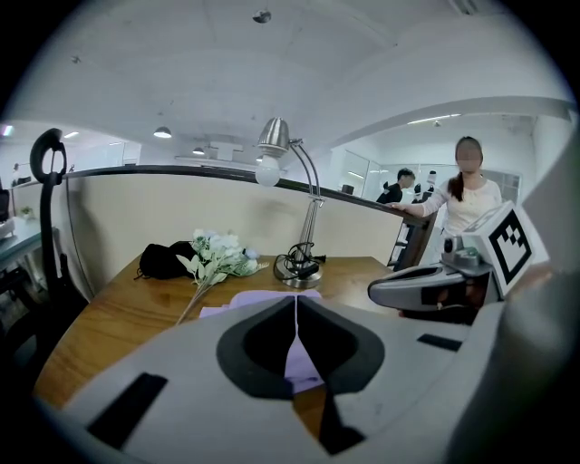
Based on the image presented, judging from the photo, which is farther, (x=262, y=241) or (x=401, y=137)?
(x=401, y=137)

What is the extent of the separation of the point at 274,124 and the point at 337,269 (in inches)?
19.21

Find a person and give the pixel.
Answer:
(467, 195)

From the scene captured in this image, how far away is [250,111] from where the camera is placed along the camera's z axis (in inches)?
113.00

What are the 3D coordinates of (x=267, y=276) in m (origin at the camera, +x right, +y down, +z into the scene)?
(-0.074, 0.135, 0.384)

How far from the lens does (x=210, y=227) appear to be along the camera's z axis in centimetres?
41.4

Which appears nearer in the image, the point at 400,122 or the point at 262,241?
the point at 262,241

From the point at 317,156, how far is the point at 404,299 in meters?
4.118

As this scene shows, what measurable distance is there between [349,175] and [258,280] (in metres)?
3.757

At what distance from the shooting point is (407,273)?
5.21 inches

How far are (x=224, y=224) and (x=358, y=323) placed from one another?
0.456 metres

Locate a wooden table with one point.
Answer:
(101,331)

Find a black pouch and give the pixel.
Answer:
[161, 262]

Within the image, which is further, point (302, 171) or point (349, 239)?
point (302, 171)

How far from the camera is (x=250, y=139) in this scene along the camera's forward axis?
13.396ft

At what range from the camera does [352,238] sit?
0.600m

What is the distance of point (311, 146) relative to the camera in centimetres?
321.0

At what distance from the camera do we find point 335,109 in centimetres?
217.8

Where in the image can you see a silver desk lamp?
[301,265]

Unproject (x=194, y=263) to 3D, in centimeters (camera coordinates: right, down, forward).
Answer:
(-22.4, 7.4, 26.7)

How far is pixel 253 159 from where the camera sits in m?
4.867
